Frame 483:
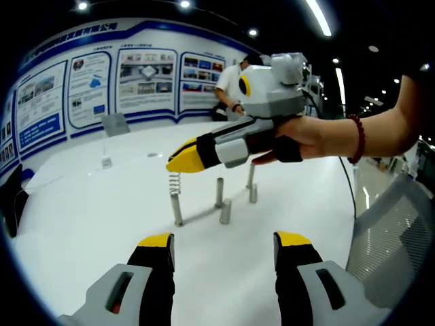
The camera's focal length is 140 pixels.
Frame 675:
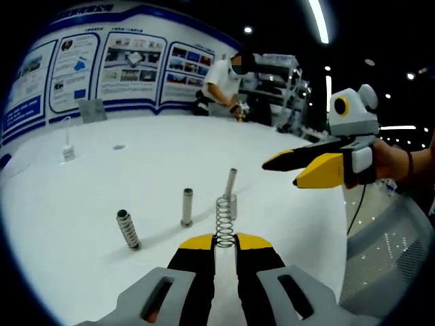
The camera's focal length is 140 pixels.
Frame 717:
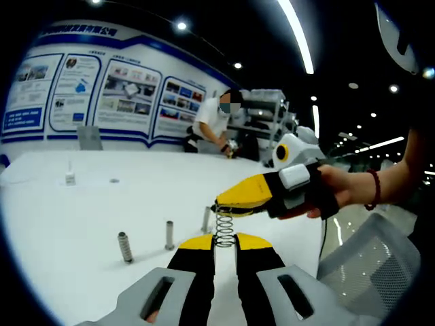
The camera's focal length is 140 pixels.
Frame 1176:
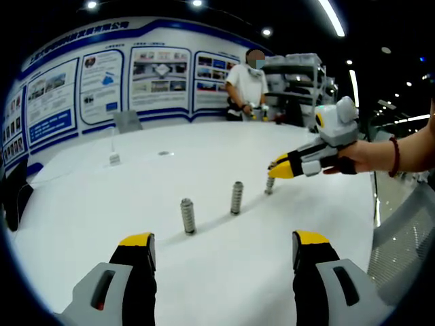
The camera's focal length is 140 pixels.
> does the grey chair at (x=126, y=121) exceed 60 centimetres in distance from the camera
Yes
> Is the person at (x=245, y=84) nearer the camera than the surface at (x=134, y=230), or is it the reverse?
The surface at (x=134, y=230)
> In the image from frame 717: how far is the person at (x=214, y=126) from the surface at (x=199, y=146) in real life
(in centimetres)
About 28.5 centimetres
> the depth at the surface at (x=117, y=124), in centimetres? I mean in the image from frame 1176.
About 100.3 centimetres
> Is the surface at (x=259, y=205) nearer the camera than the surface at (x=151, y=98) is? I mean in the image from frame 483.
Yes
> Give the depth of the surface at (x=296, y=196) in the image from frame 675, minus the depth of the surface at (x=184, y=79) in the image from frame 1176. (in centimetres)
-160.2 centimetres
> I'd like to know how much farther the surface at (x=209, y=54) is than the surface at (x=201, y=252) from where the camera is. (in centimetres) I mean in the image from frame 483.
About 187.9 centimetres
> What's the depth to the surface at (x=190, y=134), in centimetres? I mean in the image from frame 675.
About 62.1 centimetres
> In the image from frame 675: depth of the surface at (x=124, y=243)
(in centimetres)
About 12.9 centimetres
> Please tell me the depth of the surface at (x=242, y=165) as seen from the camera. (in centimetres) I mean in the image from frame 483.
About 43.3 centimetres
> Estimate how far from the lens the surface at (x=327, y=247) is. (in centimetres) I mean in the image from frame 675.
About 16.8 centimetres
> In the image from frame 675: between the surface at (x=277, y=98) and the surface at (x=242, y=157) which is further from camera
The surface at (x=277, y=98)
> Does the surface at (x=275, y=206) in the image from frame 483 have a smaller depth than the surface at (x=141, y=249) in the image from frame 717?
No
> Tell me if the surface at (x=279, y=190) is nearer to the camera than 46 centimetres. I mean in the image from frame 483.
Yes
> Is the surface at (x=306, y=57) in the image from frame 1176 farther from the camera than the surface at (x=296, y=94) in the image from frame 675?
No
